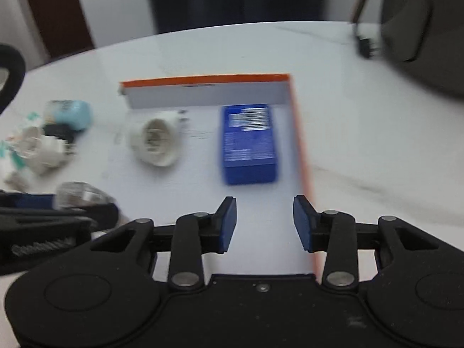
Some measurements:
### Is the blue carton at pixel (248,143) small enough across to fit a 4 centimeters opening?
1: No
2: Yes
1

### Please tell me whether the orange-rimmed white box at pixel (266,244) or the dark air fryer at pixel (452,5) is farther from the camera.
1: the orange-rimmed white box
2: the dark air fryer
2

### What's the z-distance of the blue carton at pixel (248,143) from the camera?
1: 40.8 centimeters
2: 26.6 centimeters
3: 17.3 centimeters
2

